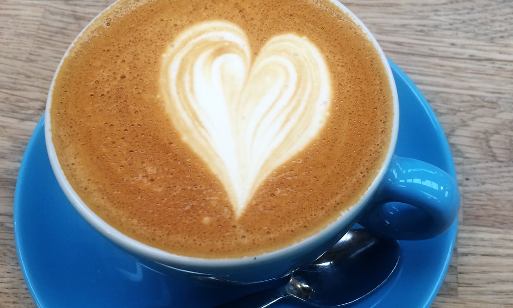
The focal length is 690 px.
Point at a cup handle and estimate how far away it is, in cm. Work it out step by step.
Pixel: (413, 201)
Edge pixels: (359, 222), (456, 184)
Span in pixels = √((456 − 359)² + (222 − 184)²) = 104 px
Real span ≈ 3.1 cm
Distance = focal length × real span / span in pixels = 690 × 3.1 / 104 = 20.6 cm
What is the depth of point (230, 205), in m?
0.201
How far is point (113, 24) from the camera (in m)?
0.230
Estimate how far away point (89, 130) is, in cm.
21.0
